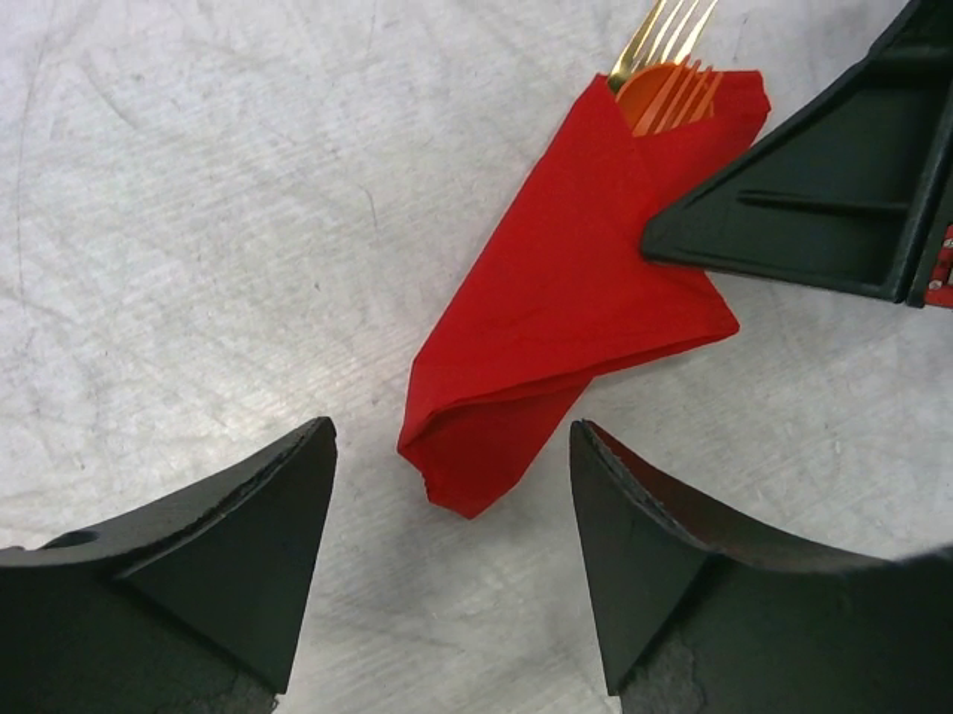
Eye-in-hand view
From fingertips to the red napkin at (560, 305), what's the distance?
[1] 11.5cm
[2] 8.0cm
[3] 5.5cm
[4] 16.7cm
2
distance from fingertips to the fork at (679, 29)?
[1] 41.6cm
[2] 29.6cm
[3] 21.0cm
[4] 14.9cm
3
